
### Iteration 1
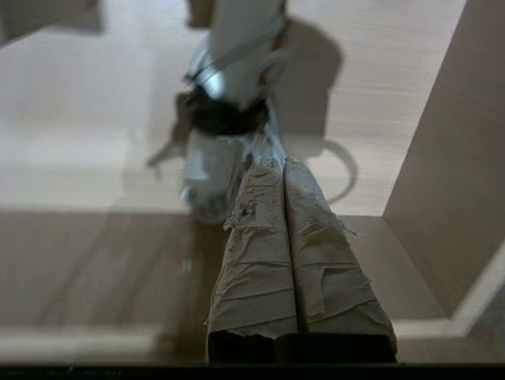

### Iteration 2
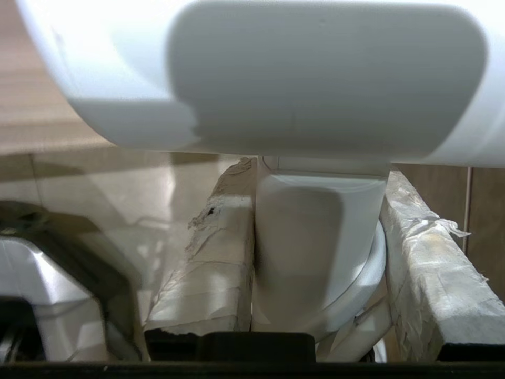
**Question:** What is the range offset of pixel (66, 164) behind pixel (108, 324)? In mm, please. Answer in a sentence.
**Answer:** The offset in depth of pixel (66, 164) relative to pixel (108, 324) is 103 mm.

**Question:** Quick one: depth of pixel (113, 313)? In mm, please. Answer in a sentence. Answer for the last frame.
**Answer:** Pixel (113, 313) has a depth from the camera of 628 mm.

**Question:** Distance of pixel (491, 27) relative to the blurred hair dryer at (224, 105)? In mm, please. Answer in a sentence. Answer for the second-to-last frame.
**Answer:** The blurred hair dryer at (224, 105) and pixel (491, 27) sit about 163 mm from each other.

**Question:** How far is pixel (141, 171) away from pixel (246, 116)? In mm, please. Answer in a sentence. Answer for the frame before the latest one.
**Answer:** Measured in 3D, the distance from pixel (141, 171) to pixel (246, 116) is 128 mm.

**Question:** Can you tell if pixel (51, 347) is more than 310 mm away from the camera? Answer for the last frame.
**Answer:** Yes

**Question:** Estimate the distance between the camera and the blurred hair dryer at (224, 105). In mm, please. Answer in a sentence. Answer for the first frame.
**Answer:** Looking through the camera, the blurred hair dryer at (224, 105) is about 187 mm away.

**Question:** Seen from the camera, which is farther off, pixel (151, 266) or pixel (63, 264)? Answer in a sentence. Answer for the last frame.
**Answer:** Between pixel (151, 266) and pixel (63, 264), the one lying at greater depth is pixel (151, 266).

